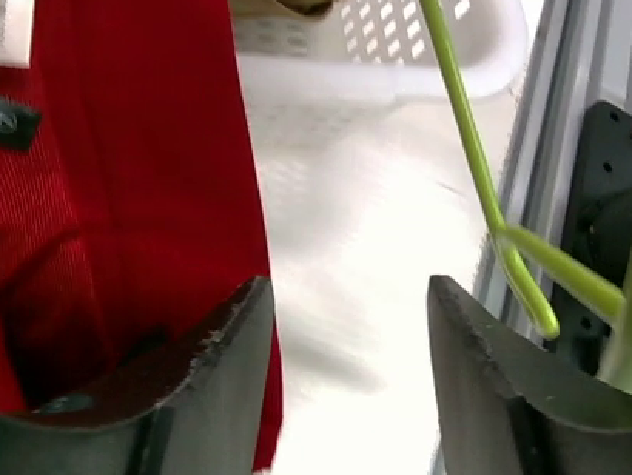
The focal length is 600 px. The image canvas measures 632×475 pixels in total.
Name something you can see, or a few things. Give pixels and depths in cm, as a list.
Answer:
- white basket [486,20]: 22.0 cm
- skirt [88,108]: 15.9 cm

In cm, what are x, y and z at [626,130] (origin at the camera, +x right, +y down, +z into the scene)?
(18.9, -6.6, 35.3)

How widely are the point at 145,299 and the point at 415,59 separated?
15.3 cm

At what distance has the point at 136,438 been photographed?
0.211 feet

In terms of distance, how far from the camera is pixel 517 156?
0.346 meters

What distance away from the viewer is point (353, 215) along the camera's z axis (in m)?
0.285

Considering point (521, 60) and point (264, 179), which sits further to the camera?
point (264, 179)

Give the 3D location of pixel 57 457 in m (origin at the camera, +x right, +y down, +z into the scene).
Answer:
(-0.020, 0.017, 0.049)

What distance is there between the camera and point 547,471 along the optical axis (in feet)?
0.200

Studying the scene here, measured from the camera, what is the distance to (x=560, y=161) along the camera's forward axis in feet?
1.123

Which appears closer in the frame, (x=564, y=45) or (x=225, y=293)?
(x=225, y=293)

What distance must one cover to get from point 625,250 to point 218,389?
9.92 inches

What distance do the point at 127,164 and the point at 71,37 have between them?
35 mm

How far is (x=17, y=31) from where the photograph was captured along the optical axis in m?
0.134

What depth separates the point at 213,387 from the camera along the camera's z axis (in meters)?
0.096

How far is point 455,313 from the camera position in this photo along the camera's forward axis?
11.9 cm

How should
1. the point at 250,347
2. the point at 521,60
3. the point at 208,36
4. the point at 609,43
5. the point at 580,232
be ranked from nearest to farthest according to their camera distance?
the point at 250,347 < the point at 208,36 < the point at 521,60 < the point at 580,232 < the point at 609,43

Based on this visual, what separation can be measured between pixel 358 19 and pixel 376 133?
0.057 metres
